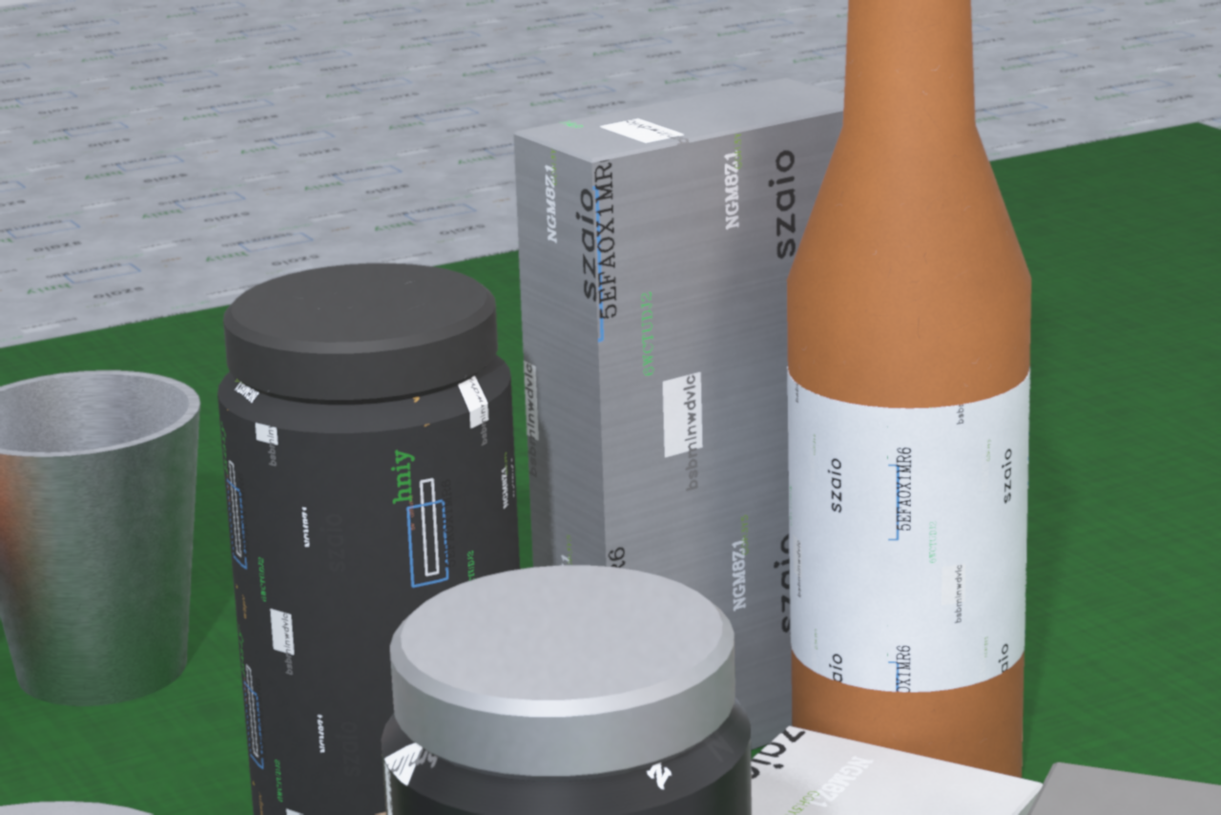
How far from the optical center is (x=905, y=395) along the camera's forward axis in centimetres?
68.3

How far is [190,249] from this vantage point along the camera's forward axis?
3715 mm

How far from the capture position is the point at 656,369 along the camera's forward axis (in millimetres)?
715

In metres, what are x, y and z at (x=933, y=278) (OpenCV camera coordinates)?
(0.076, -0.031, 0.676)

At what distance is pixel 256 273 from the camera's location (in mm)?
3608

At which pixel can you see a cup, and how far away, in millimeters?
[96, 532], 784 millimeters

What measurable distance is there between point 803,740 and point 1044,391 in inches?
13.26

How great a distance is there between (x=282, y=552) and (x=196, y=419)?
0.497 ft

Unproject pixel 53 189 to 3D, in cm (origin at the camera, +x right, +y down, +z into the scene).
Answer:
(-78.3, -30.7, 401.2)

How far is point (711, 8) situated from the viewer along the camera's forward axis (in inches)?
196.24

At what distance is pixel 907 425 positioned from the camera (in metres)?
0.69

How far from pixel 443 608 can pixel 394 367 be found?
0.14 metres

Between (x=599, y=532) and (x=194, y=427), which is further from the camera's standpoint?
(x=194, y=427)

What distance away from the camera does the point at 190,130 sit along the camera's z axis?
4.30m

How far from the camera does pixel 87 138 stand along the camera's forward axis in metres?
4.27

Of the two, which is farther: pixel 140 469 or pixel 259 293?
pixel 140 469

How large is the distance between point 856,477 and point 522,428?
32.6cm

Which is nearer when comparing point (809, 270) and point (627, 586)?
point (627, 586)
